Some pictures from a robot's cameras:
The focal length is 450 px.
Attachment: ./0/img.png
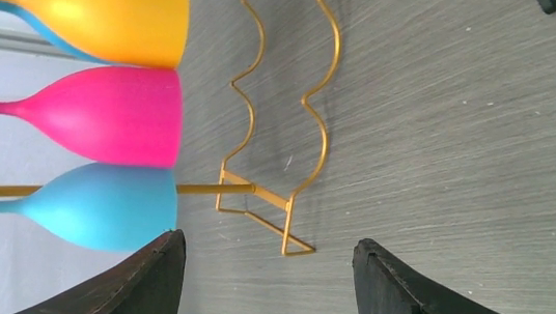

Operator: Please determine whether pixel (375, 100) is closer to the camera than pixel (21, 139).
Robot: Yes.
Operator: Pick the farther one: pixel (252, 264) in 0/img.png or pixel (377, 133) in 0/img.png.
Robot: Pixel (252, 264) in 0/img.png.
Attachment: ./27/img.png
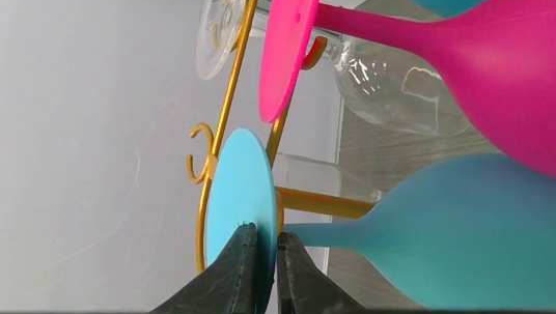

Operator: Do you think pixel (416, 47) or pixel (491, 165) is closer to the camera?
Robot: Pixel (416, 47).
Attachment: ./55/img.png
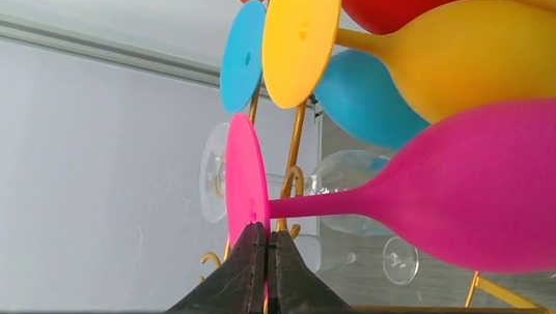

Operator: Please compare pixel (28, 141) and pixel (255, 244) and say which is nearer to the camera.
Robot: Pixel (255, 244).
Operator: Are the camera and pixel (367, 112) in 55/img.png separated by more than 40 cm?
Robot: No.
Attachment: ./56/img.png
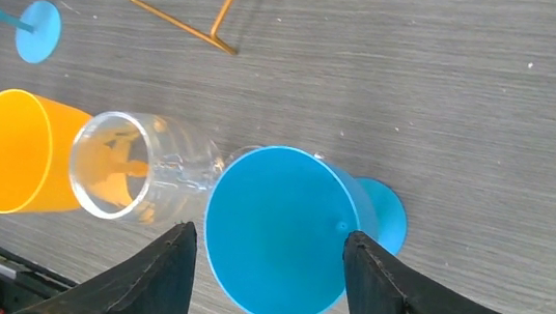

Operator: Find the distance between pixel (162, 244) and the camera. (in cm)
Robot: About 12.3 cm.
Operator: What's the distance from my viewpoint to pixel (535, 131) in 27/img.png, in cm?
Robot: About 15.5 cm.
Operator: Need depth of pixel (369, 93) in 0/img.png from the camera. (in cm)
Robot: About 44.8 cm.
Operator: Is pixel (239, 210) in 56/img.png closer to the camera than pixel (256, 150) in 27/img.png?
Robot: No.
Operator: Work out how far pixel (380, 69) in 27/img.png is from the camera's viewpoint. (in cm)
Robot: About 26.1 cm.
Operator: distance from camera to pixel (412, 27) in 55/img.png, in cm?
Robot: About 23.5 cm.
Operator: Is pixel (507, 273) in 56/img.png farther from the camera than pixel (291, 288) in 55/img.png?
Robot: Yes.
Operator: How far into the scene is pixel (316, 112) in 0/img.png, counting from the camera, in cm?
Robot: About 50.8 cm.
